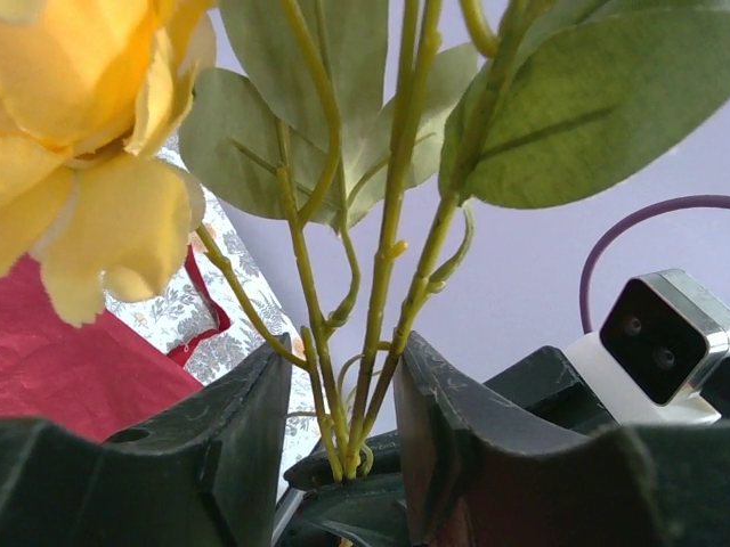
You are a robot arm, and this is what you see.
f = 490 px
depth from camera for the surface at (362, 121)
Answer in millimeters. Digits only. 104
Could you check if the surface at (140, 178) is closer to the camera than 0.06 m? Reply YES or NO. NO
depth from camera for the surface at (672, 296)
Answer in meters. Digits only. 0.195
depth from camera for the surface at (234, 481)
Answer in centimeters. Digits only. 6.8
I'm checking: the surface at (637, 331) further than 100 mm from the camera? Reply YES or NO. YES
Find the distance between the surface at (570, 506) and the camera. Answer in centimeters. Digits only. 3.6
